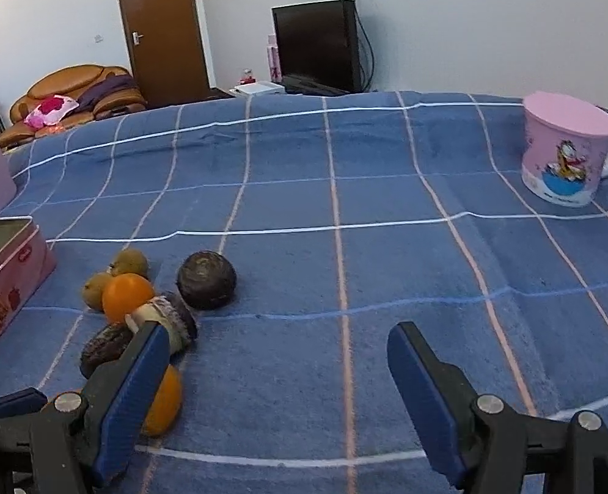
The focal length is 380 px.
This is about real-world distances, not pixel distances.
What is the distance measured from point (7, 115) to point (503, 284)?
15.196 ft

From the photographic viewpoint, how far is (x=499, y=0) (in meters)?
0.864

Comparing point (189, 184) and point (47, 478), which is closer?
point (47, 478)

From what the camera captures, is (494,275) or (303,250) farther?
(303,250)

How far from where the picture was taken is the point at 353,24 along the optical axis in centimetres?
138.1

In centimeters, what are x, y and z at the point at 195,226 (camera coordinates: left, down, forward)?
(9.2, -1.7, 31.0)

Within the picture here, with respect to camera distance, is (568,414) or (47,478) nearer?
(47,478)

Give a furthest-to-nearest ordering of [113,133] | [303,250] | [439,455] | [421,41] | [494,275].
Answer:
[421,41] > [113,133] > [303,250] > [494,275] > [439,455]

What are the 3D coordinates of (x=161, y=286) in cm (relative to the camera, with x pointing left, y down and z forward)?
(9.9, 2.9, 24.9)

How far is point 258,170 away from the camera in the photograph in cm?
38.7

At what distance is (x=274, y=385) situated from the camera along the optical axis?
180 mm

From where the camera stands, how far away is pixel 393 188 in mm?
338

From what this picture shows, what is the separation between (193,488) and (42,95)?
3.972m

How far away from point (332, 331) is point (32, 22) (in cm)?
454.0

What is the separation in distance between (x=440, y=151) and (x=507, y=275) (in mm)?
191

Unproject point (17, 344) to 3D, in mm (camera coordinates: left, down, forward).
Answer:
(200, 73, 203)

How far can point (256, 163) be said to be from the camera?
0.393 meters

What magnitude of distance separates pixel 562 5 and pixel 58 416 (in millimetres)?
1208

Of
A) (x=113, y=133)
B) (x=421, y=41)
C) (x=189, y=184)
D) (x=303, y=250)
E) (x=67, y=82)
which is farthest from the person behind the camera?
(x=67, y=82)

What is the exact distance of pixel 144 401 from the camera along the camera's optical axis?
0.289ft

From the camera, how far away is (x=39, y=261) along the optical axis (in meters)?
0.257

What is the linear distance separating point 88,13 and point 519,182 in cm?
442.8

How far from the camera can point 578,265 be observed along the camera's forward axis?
8.92 inches
